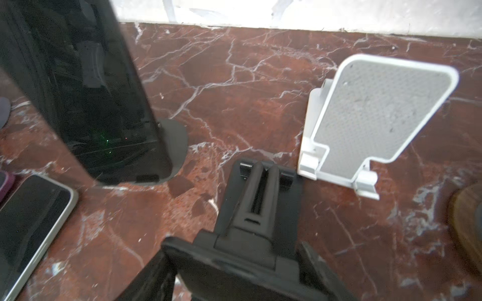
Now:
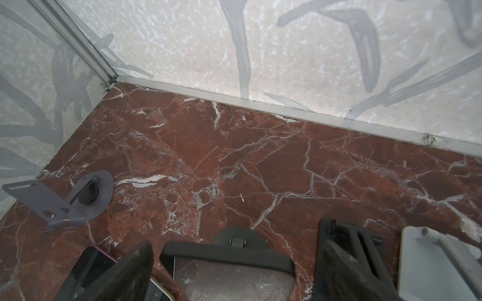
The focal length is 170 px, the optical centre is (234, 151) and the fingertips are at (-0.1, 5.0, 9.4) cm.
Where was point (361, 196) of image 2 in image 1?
[278, 75]
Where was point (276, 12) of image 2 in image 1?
out of view
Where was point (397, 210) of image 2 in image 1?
[310, 80]
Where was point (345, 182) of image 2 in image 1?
[264, 67]
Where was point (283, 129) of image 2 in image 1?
[207, 35]
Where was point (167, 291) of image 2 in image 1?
[70, 188]
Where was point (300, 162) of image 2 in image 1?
[223, 59]
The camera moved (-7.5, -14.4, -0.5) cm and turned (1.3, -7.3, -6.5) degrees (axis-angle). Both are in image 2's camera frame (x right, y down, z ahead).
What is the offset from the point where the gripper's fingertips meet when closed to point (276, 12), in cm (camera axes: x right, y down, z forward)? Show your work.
In image 1: out of view, so can't triangulate
Depth by eye ≈ 22.3 cm
Right of the camera ≈ 5.5 cm
Down from the camera ≈ -17.2 cm
Offset = (right, down, depth) − fingertips = (5.5, -17.2, 22.3) − (-0.1, 5.0, 9.4) = (5.6, -22.2, 12.9) cm
Between the fingers? no
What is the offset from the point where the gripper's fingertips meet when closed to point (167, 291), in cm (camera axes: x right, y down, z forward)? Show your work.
In image 1: (70, 188)
Lens distortion: small
With the camera's turn undone = (70, 188) rotated by (-1.3, 7.3, 6.5) degrees = (104, 172)
Disparity in y = 172 − 291 = -119 px
Pixels from centre = 172 − 151 = 21 px
Depth = (focal length × move down − pixels from centre × move ahead) / disparity = (170 × (-14.4) − 21 × (-0.5)) / (-119) = (-2448 − (-10.5)) / (-119) = -2437.5 / (-119) = 20.5 cm
Right of the camera ≈ -8.2 cm
Down from the camera ≈ 15.9 cm
Offset = (right, down, depth) − fingertips = (-8.2, 15.9, 20.5) − (-0.1, 5.0, 9.4) = (-8.1, 10.9, 11.1) cm
Between the fingers? no
